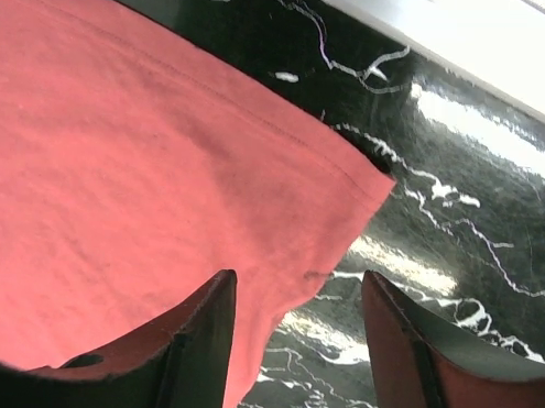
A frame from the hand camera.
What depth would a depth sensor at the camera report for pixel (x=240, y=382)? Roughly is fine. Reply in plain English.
From the lens, pixel (x=240, y=382) is about 30 cm away.
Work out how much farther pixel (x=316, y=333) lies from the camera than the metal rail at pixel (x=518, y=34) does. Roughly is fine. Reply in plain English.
The offset in depth of pixel (x=316, y=333) relative to the metal rail at pixel (x=518, y=34) is 9 cm.
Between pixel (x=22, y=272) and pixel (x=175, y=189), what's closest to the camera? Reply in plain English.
Between pixel (x=22, y=272) and pixel (x=175, y=189), the one that comes first in depth is pixel (x=175, y=189).
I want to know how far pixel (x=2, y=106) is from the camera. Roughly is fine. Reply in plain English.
Pixel (x=2, y=106) is at a depth of 24 cm.
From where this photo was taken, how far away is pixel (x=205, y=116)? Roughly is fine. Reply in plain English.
In camera coordinates, pixel (x=205, y=116) has a depth of 22 cm.
